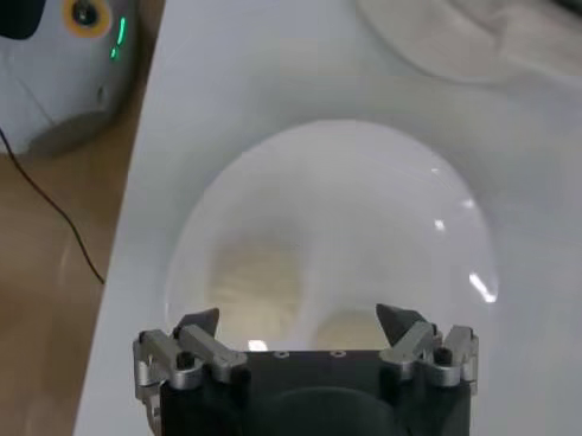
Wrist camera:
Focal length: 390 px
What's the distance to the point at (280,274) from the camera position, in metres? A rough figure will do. 0.34 m
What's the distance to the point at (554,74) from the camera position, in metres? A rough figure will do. 0.26 m
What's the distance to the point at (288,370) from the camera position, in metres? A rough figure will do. 0.15 m
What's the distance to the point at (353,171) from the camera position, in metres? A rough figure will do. 0.35 m
